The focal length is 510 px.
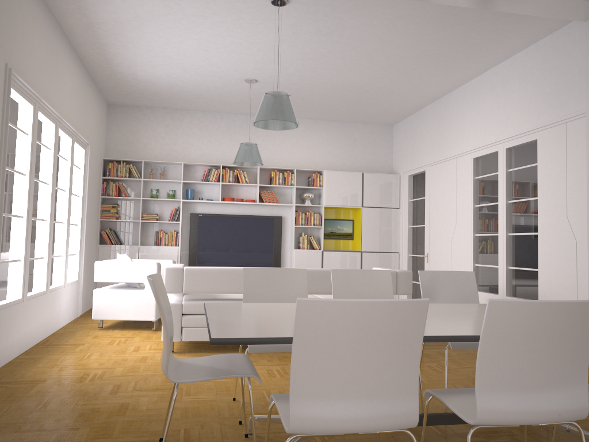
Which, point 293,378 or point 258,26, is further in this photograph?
point 258,26

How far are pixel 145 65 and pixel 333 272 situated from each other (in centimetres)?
466

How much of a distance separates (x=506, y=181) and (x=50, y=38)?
5.52 m

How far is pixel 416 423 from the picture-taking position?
183 centimetres

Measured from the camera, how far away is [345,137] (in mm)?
9891

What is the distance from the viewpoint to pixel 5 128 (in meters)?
4.18

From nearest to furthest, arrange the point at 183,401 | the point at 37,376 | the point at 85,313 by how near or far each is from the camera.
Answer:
the point at 183,401, the point at 37,376, the point at 85,313

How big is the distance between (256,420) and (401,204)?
6.92m

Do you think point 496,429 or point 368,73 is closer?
point 496,429

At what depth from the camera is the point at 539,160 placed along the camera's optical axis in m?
5.76

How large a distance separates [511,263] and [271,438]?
444 cm

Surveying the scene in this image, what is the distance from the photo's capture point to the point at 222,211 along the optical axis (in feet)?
30.4

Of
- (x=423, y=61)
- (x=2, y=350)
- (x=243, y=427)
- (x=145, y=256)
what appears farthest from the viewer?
(x=145, y=256)

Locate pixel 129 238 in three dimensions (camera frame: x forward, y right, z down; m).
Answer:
(8.91, -2.89, 0.49)

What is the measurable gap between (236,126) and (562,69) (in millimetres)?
5643

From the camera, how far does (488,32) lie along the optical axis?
5.65 meters

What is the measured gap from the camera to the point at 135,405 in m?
3.42

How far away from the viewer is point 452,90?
7.73 meters

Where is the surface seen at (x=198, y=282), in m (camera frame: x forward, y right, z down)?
(5.08, -0.96, 0.72)

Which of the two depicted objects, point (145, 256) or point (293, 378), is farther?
point (145, 256)

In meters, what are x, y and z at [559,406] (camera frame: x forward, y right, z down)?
(1.91, 0.99, 0.73)

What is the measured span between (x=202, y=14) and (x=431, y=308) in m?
3.91

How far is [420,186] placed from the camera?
9548 mm
